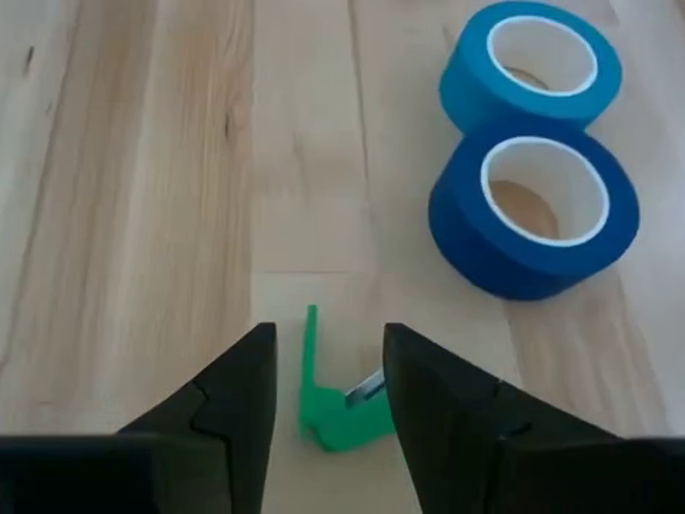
Shift the hand to face the carried blue roll at [534, 66]: how much over and up or down (mm)? Return JSON. Use signs: + is right and up.

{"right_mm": 96, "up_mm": 67}

Depth to the carried blue roll at [534, 66], please. Give it in mm. Return JSON.

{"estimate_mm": 201}

